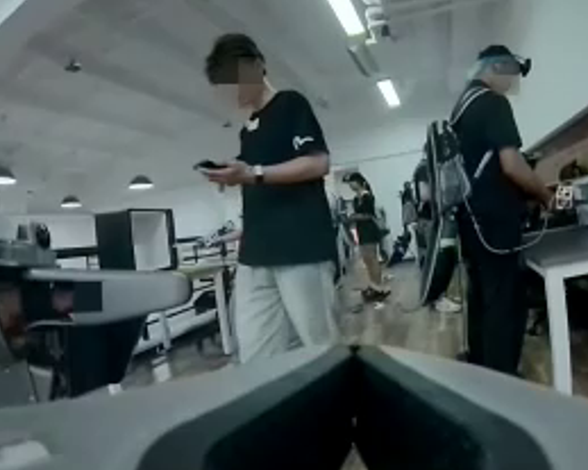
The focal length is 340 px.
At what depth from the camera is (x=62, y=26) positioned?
3019 millimetres

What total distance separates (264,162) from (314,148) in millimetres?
216

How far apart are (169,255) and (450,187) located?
219.3 centimetres

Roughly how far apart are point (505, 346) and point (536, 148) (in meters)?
2.383

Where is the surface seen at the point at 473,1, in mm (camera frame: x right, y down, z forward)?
(1588, -2106, 2338)

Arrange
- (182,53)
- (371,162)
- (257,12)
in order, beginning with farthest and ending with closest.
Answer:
(371,162), (182,53), (257,12)

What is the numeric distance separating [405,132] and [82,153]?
634.2cm

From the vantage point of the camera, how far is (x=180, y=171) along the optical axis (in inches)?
251.18

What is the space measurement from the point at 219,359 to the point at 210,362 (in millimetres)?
76

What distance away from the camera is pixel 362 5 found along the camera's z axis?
2.835 m

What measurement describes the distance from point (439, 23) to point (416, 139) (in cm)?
199.5

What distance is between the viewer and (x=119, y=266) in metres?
2.378

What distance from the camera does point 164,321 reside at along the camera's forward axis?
3285mm

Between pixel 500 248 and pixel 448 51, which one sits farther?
pixel 448 51

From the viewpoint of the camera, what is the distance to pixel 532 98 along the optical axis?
2366 millimetres

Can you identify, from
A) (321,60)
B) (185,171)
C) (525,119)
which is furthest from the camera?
(185,171)

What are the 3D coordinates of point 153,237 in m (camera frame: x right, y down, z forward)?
(-1.063, 0.036, 2.572)

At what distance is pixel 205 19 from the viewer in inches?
128.83

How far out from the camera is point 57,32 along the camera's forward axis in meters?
3.124

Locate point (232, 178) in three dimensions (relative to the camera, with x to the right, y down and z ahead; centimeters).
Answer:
(-21.5, -19.2, 117.7)

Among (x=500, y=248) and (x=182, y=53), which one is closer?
(x=500, y=248)

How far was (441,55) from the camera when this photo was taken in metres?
4.159

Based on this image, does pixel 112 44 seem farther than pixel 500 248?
Yes
